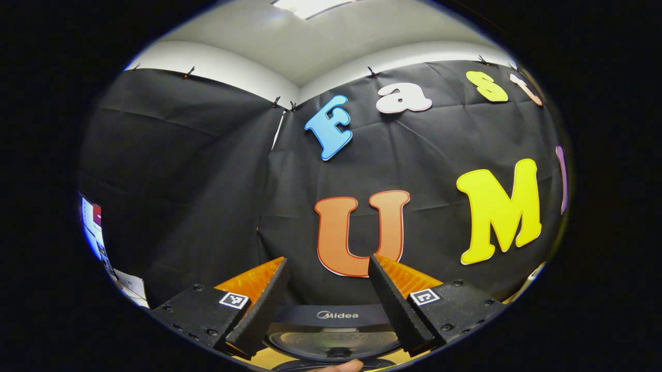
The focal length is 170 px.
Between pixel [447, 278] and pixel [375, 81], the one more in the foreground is pixel [447, 278].
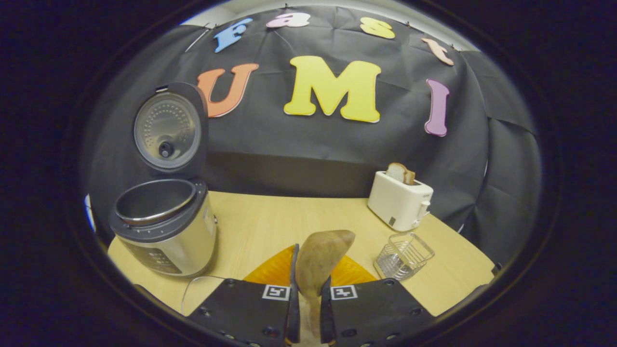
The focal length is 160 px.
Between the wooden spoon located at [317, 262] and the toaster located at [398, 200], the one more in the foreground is the wooden spoon.
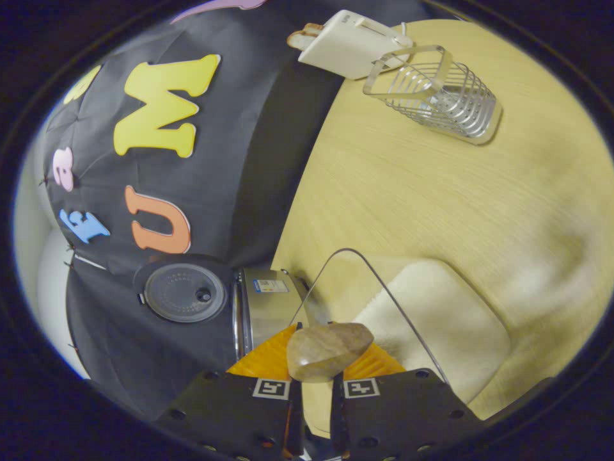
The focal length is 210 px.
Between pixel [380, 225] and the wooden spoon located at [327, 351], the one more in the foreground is the wooden spoon located at [327, 351].
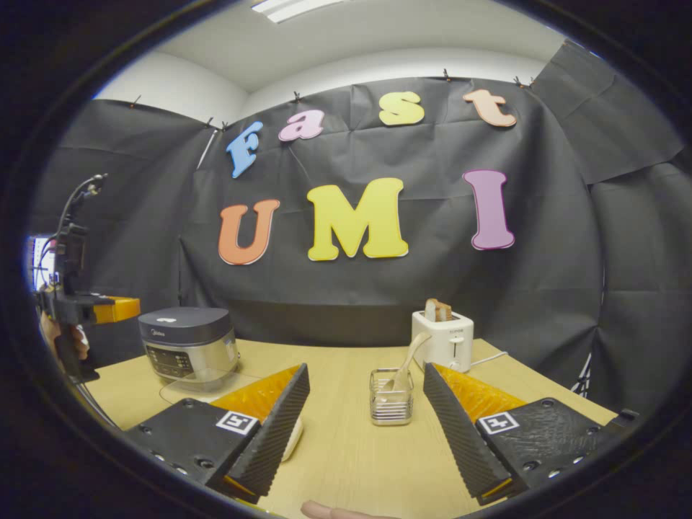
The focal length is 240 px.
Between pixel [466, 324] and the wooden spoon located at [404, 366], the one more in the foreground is the wooden spoon located at [404, 366].
